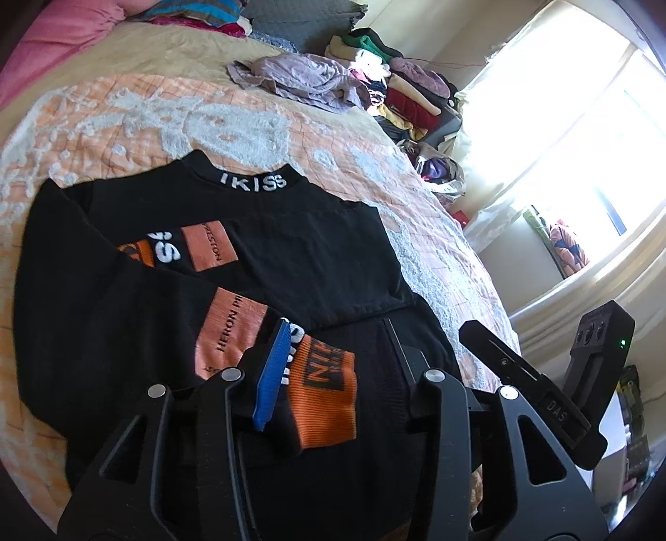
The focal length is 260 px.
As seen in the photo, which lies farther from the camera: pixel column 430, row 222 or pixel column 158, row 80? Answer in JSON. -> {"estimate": "pixel column 430, row 222"}
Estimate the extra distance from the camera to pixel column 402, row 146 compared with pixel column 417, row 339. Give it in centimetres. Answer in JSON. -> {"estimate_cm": 124.7}
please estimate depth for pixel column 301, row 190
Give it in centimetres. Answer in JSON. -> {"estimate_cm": 32.2}
